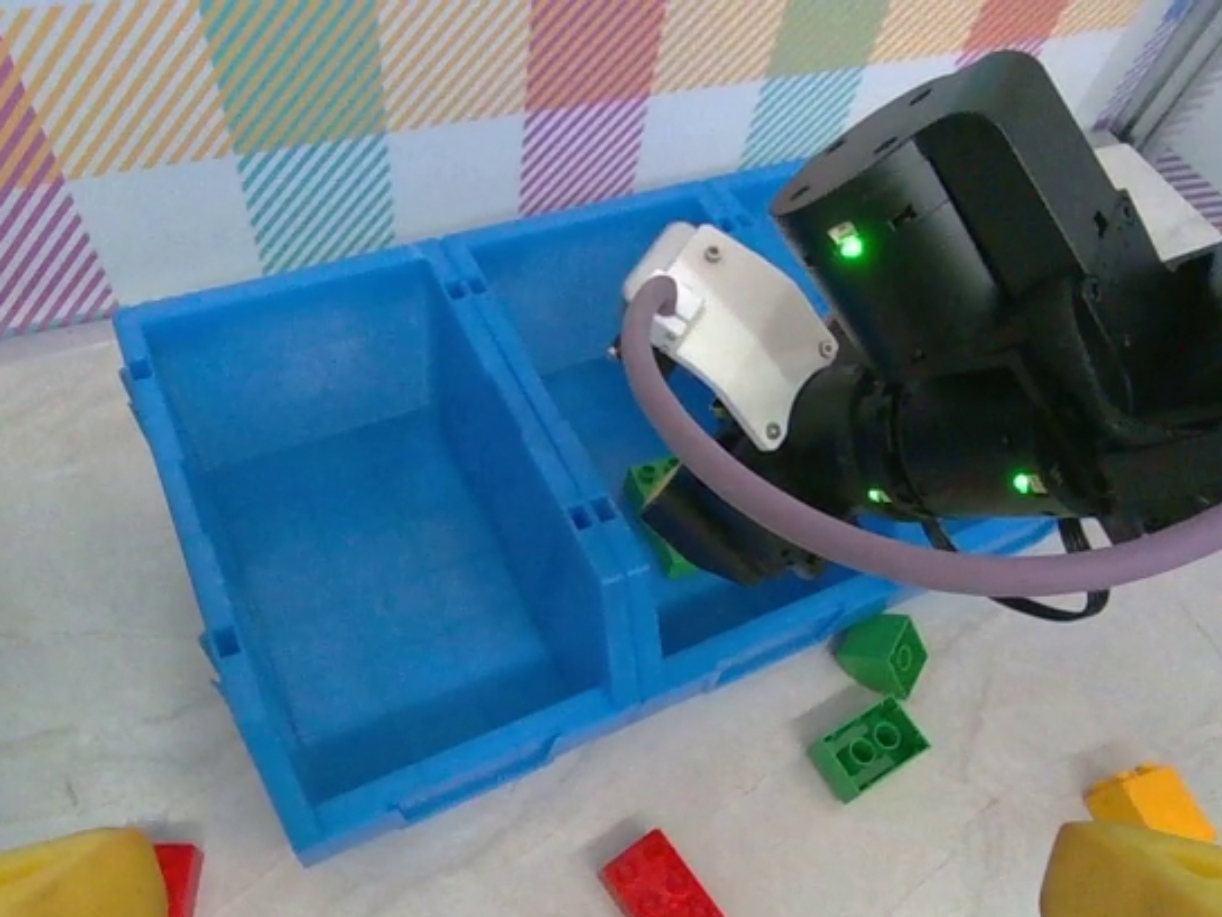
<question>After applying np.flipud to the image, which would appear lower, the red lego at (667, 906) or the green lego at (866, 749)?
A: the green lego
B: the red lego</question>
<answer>A</answer>
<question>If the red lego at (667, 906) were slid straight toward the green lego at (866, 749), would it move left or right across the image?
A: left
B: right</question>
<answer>B</answer>
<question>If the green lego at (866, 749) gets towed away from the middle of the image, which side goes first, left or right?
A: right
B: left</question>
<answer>A</answer>
